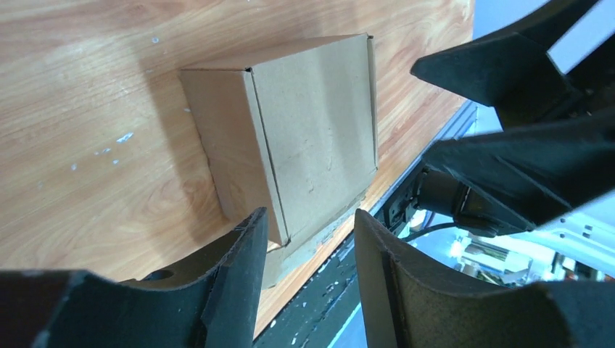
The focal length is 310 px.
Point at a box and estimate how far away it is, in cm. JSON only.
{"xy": [283, 98], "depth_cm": 16.1}
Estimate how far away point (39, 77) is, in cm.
13.2
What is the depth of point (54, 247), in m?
0.150
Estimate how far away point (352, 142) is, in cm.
21.8
